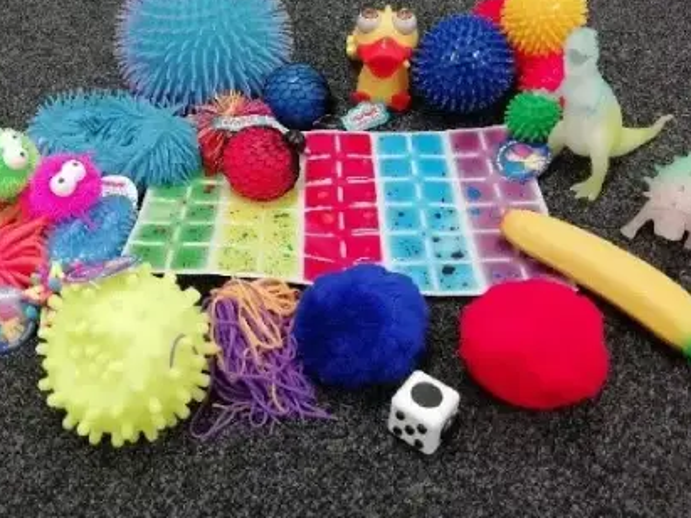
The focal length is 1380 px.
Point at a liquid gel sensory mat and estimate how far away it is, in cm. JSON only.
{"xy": [353, 214], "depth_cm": 115.2}
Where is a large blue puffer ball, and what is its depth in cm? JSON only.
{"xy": [200, 36], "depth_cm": 120.3}
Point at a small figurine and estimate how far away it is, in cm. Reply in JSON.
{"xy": [592, 115], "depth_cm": 113.2}
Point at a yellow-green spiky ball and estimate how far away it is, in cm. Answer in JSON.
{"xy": [125, 355], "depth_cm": 96.0}
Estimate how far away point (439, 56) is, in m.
1.196
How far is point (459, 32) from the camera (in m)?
1.188
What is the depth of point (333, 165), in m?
1.198
